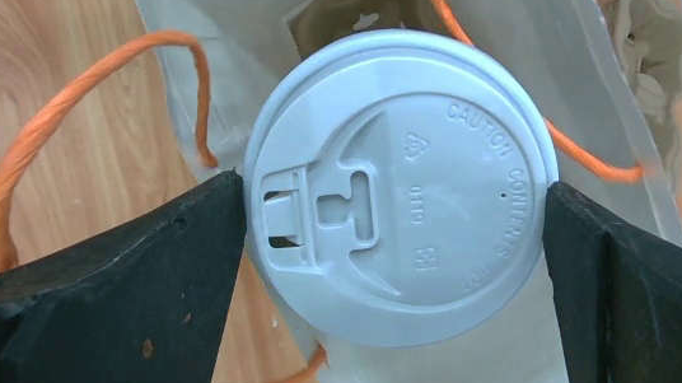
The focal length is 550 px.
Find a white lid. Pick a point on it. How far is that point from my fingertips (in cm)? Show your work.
Where the fingertips would meet: pixel (393, 189), depth ~ 14.9 cm
White lid: pixel (400, 154), depth ~ 14.3 cm
Ahead = object depth - fingertip depth = 14.3 - 14.9 = -0.6 cm
Right of the fingertips ~ 0.2 cm
Down from the fingertips ~ -1.0 cm
Straight-line distance = sqrt(ahead**2 + right**2 + down**2) = sqrt((-0.6)**2 + 0.2**2 + (-1.0)**2) = 1.2 cm
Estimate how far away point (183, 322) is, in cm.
10.9
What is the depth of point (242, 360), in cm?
36.5
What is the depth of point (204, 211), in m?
0.12
